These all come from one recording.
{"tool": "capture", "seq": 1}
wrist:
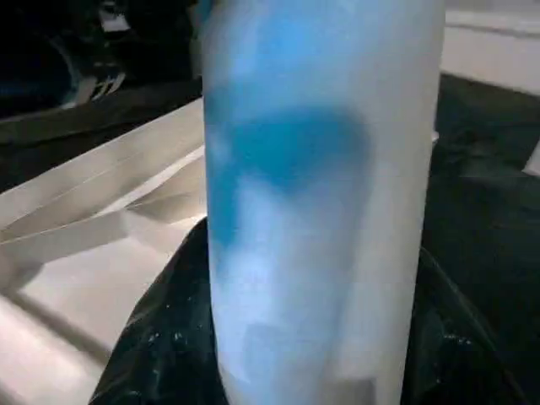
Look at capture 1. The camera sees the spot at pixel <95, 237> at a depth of 307 millimetres.
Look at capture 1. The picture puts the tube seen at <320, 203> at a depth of 57 millimetres.
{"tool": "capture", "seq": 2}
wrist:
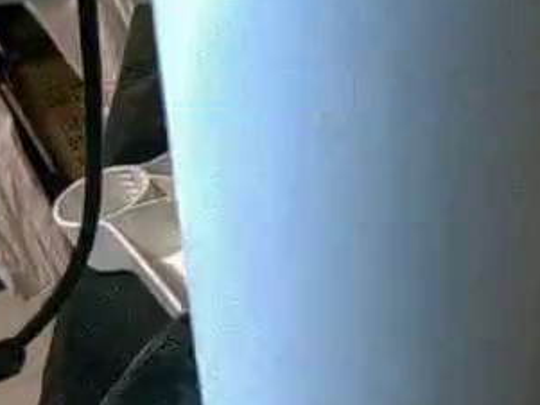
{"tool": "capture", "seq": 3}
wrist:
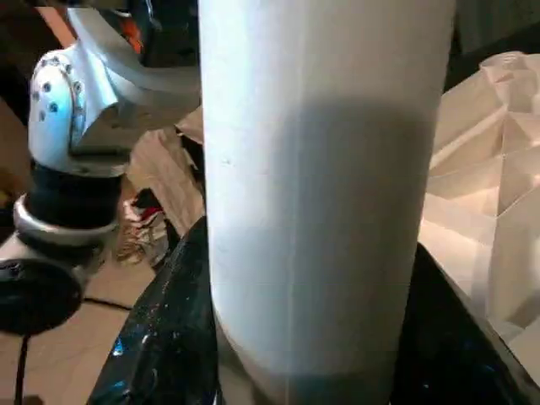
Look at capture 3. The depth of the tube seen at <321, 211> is 53 millimetres.
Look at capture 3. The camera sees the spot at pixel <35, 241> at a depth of 260 millimetres.
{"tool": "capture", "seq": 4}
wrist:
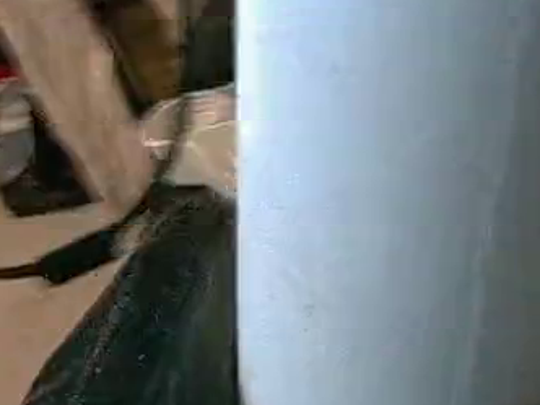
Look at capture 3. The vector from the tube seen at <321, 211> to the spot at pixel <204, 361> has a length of 41 millimetres.
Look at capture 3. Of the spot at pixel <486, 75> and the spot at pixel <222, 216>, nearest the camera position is the spot at pixel <222, 216>.
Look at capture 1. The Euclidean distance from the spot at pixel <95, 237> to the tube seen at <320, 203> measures 305 millimetres.
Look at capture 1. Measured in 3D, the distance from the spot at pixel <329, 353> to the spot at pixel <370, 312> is 11 millimetres.
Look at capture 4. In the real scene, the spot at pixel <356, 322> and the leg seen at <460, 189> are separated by 16 millimetres, point to point.
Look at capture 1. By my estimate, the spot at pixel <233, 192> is 61 millimetres from the camera.
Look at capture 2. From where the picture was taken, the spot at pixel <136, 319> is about 388 millimetres away.
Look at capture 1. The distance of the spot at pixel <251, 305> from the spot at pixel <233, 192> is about 22 millimetres.
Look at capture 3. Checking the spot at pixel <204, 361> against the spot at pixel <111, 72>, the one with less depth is the spot at pixel <204, 361>.
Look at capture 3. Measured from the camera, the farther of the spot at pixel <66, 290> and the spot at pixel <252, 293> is the spot at pixel <66, 290>.
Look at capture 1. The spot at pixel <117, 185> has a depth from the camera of 393 millimetres.
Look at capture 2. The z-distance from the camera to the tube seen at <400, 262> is 55 millimetres.
